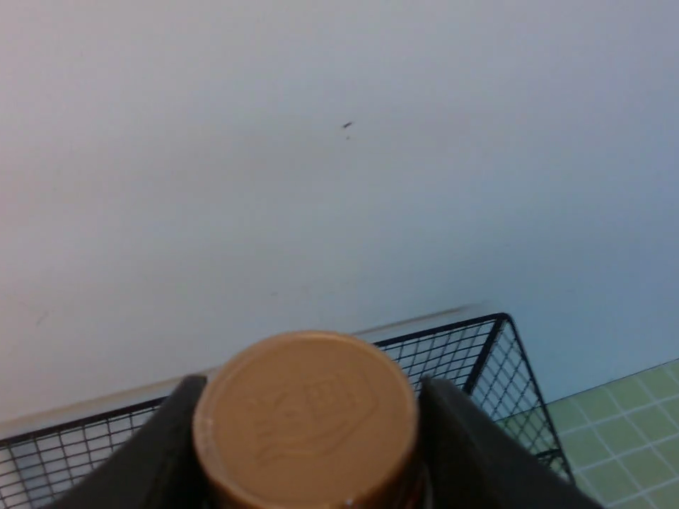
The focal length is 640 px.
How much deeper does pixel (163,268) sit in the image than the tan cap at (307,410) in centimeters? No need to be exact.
23
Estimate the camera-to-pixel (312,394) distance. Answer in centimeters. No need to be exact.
9
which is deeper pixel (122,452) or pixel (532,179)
pixel (532,179)
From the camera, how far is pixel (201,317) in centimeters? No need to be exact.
36
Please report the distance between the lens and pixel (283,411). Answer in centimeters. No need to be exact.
9
